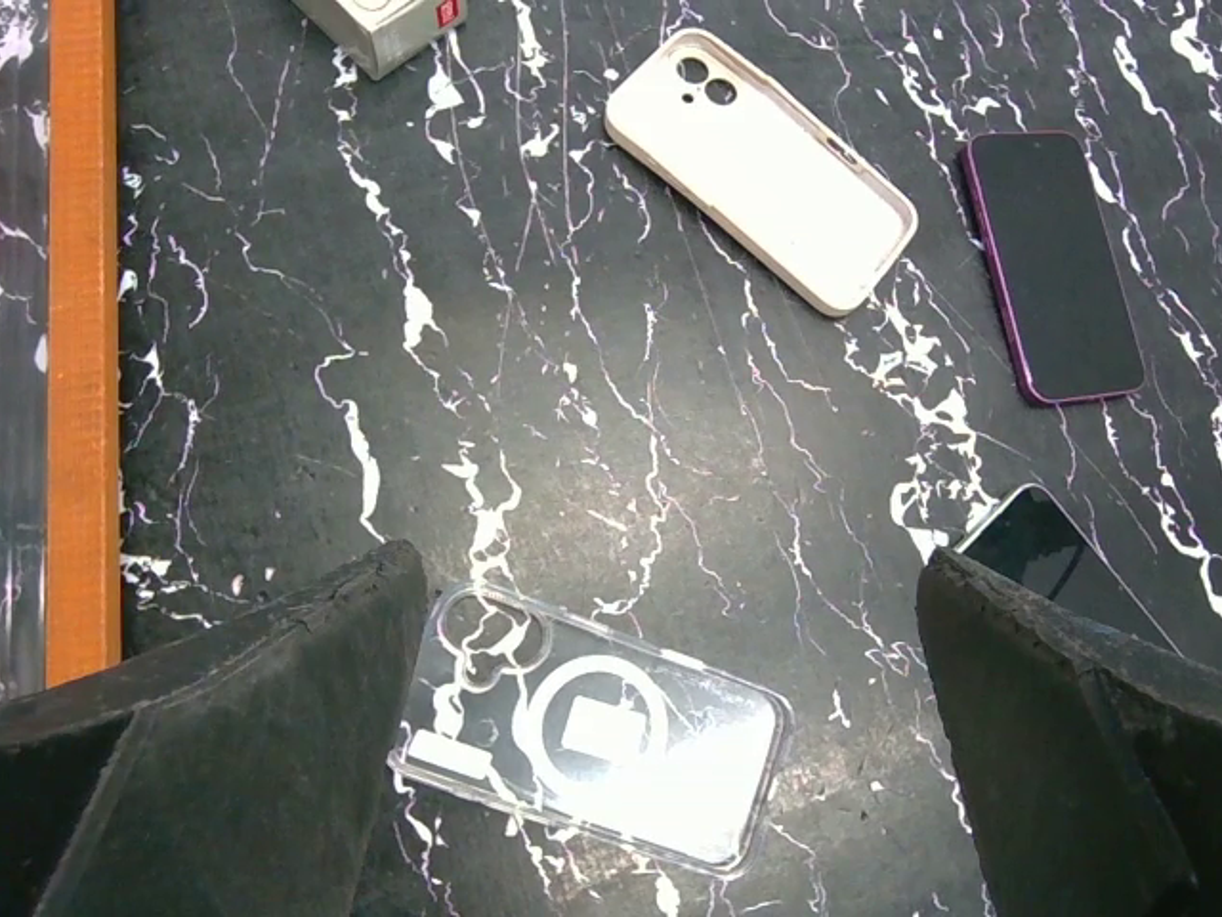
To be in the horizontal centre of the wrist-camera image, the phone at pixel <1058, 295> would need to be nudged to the left.
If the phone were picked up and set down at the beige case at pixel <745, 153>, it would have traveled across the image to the left.
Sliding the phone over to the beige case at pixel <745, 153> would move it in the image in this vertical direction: up.
